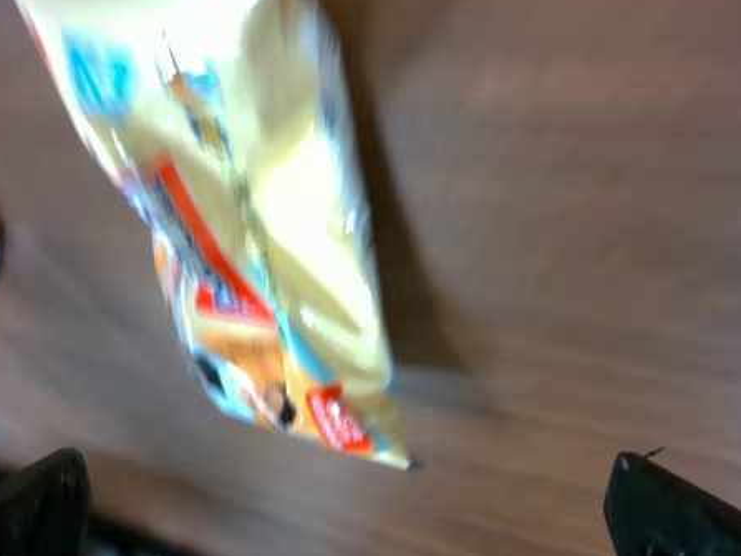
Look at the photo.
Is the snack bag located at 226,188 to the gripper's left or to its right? left
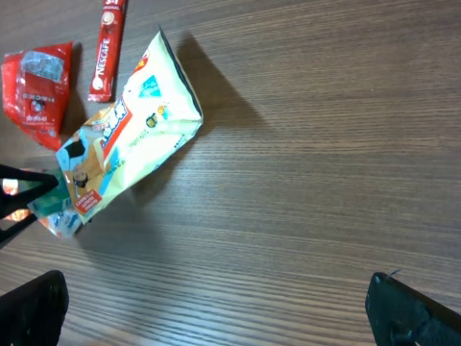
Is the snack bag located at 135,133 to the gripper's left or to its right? left
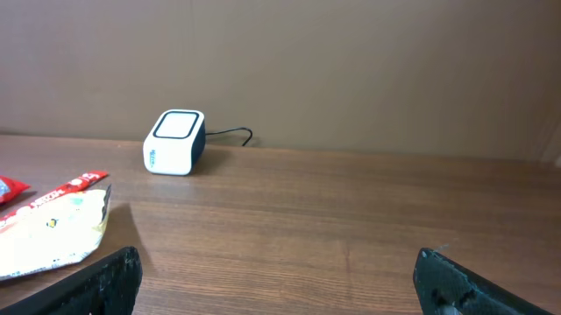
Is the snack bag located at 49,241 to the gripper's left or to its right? left
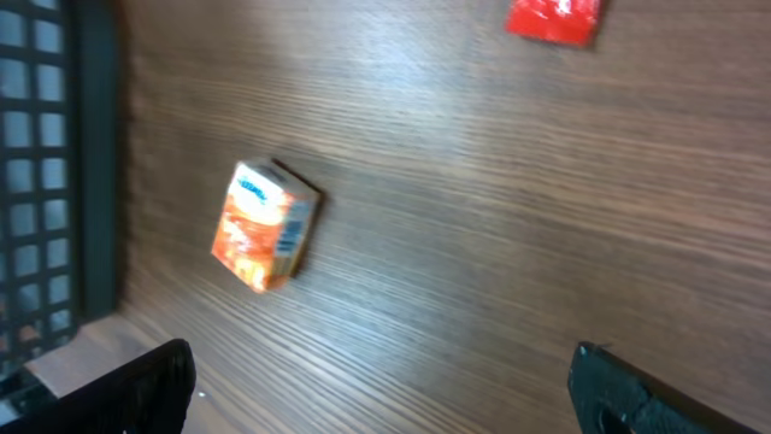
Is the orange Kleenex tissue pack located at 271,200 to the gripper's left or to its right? left
